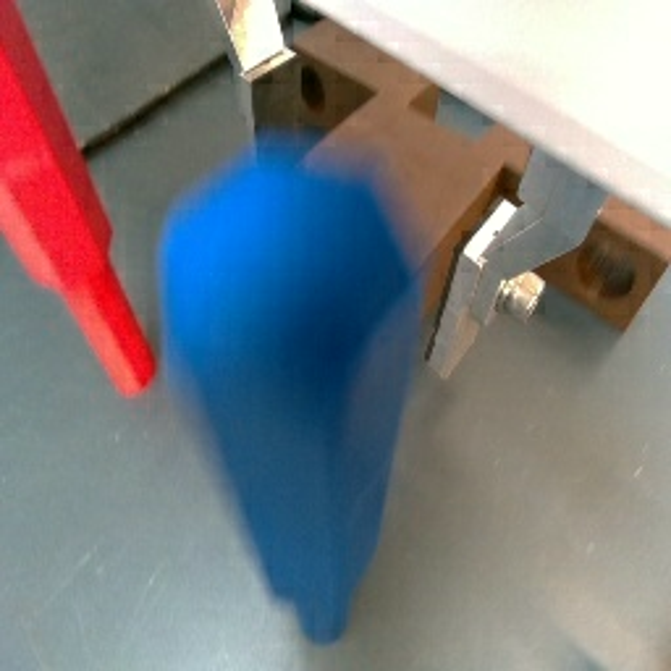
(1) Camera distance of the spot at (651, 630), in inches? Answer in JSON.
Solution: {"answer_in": 4.3}
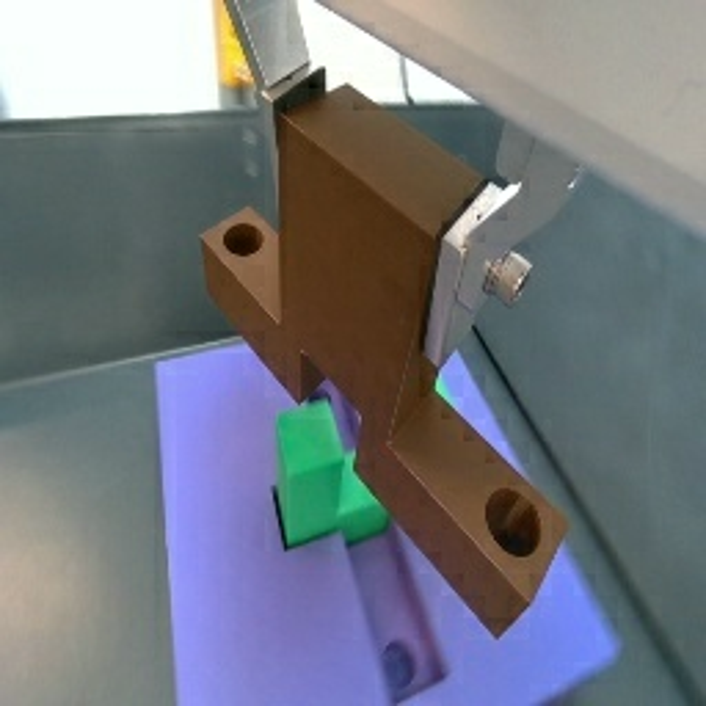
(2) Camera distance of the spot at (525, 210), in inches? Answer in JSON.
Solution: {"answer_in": 3.8}
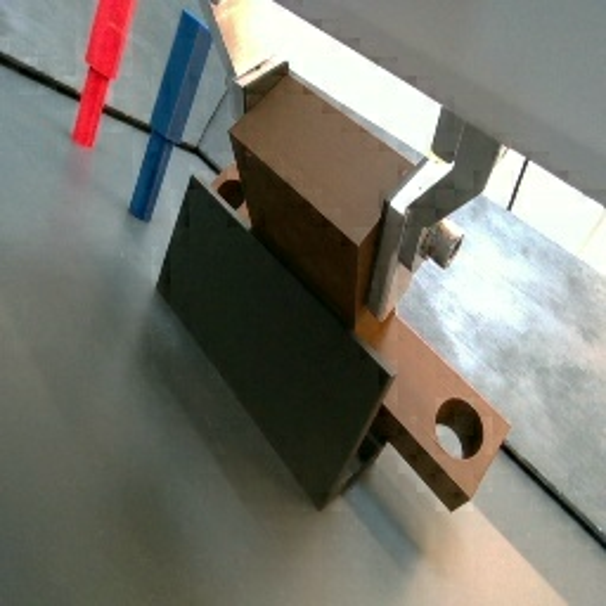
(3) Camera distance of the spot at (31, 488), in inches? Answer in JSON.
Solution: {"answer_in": 3.5}
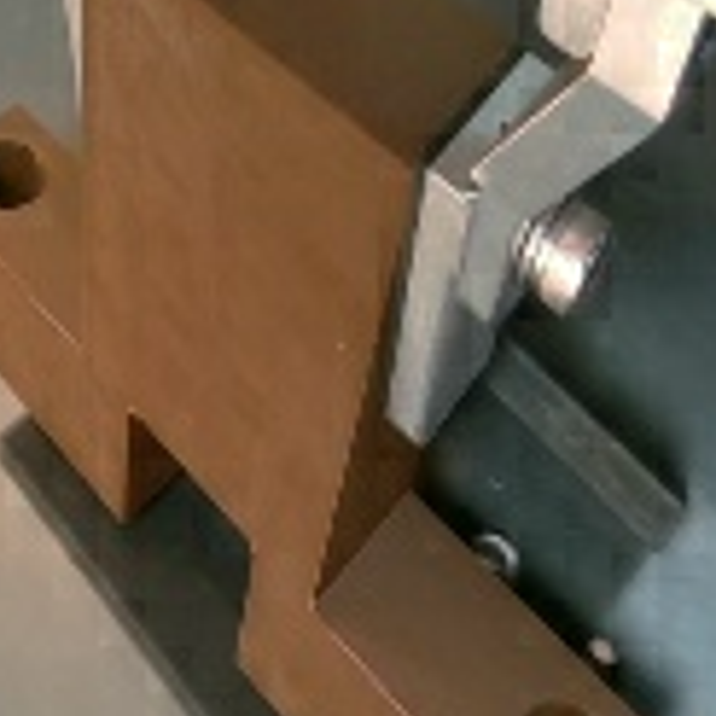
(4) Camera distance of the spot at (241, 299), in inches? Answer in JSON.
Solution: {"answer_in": 5.5}
